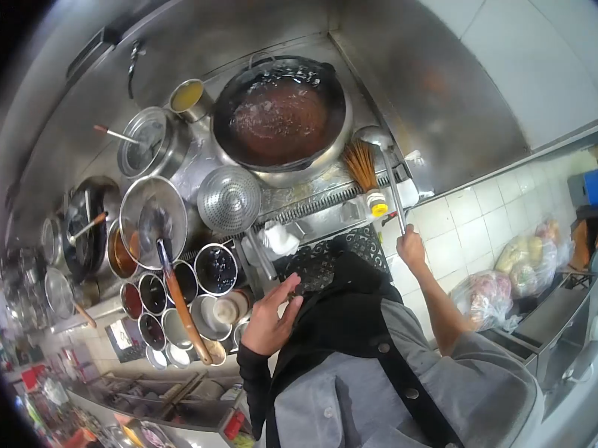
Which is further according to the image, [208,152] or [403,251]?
[208,152]

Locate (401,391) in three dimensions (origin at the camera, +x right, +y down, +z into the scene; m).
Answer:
(0.098, 0.169, 0.168)

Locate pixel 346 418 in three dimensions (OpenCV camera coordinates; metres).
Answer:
(0.040, 0.189, 0.160)

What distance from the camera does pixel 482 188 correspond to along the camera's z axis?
1.397 m

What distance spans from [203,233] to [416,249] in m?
0.696

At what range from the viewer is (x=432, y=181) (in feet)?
2.332

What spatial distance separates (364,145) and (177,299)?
2.626ft

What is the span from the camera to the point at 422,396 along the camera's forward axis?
6.01 inches

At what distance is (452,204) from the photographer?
1.433 meters

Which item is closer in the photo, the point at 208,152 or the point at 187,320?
the point at 187,320

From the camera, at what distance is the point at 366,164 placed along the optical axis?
28.84 inches

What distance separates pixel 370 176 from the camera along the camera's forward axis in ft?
2.359

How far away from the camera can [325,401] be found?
195mm

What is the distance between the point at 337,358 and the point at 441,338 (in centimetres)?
30.5

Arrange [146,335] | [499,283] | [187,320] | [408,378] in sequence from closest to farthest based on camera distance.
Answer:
1. [408,378]
2. [187,320]
3. [146,335]
4. [499,283]

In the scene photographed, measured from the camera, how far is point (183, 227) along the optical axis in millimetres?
630

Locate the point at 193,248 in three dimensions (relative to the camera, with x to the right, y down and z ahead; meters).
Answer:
(-0.353, 0.078, 0.707)

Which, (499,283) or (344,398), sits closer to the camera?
(344,398)

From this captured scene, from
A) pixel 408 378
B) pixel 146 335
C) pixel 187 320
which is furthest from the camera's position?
pixel 146 335

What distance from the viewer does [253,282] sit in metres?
0.764

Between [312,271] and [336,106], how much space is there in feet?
3.554

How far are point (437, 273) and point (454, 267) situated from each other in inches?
6.18

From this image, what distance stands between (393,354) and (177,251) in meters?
0.643
